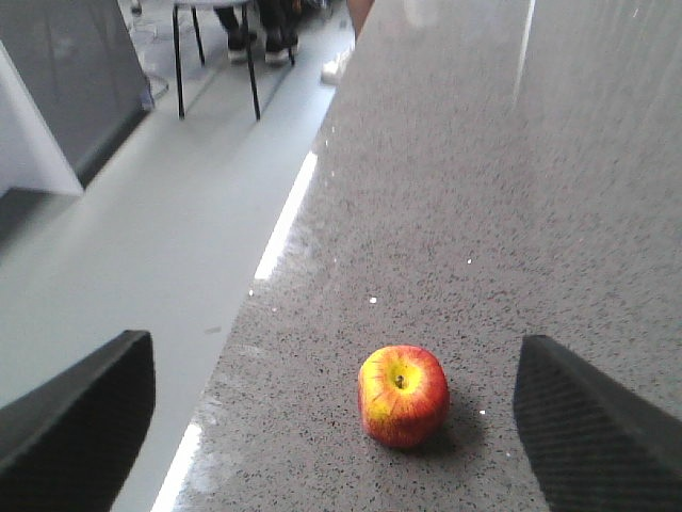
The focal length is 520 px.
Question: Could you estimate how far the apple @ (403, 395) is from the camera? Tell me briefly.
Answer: Seen from the camera, the apple @ (403, 395) lies at a depth of 14.8in.

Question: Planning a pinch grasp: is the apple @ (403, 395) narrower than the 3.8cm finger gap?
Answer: No

